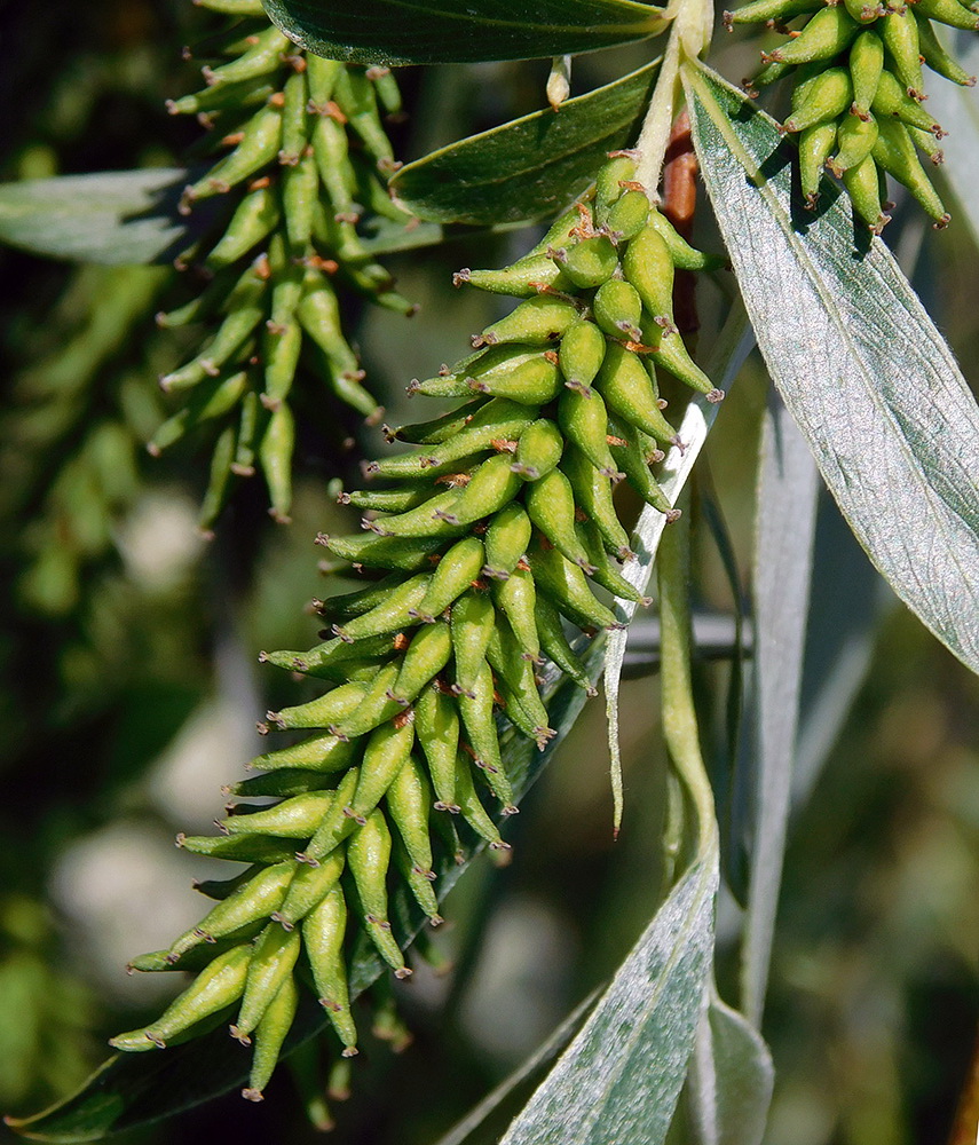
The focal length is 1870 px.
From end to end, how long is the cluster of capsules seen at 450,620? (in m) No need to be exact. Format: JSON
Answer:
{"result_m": 0.03}
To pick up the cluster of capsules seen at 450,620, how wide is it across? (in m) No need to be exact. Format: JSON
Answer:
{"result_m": 0.01}
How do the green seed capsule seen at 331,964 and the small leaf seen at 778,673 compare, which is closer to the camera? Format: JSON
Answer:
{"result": "green seed capsule"}
